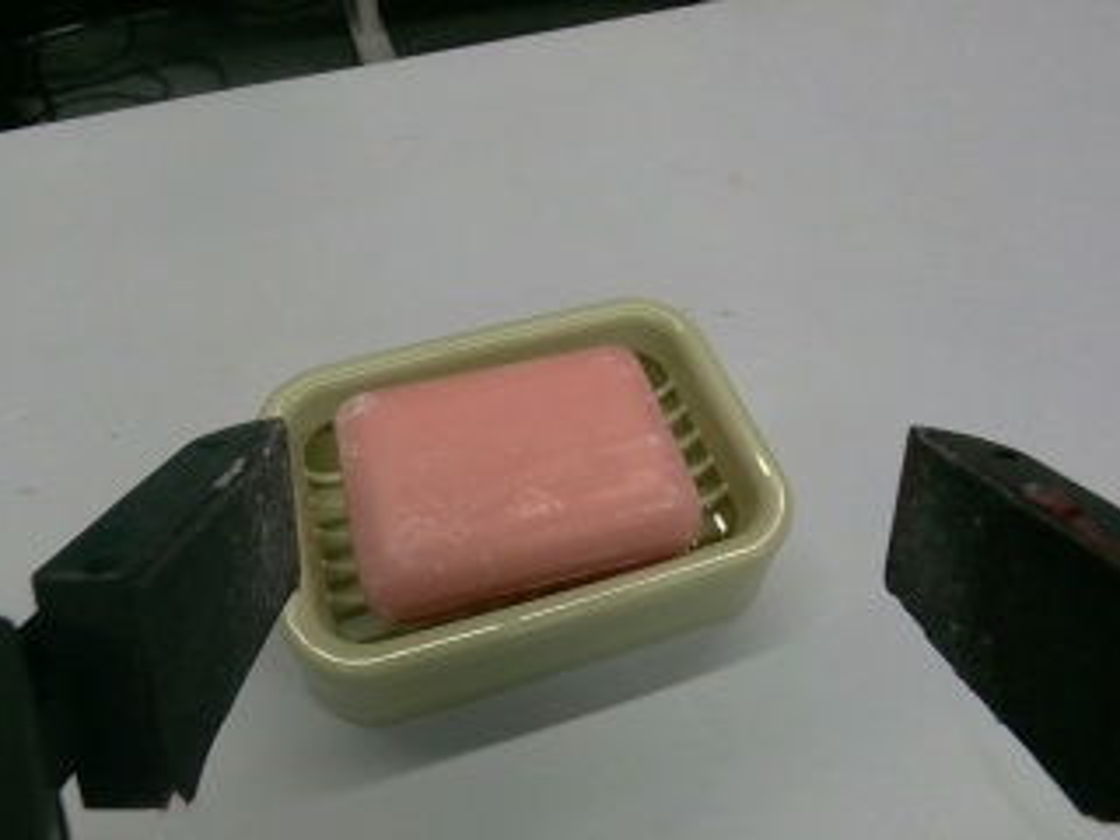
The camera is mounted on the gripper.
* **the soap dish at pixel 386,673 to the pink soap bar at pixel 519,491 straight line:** 4.7 centimetres
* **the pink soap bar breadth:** 7.4 centimetres
